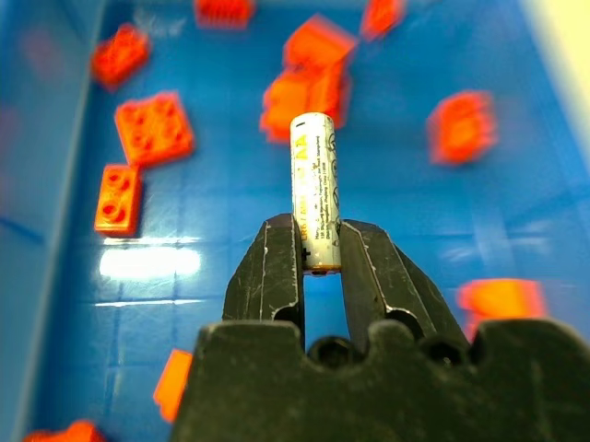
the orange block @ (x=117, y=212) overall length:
3.3 cm
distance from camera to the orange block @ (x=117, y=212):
15.5 cm
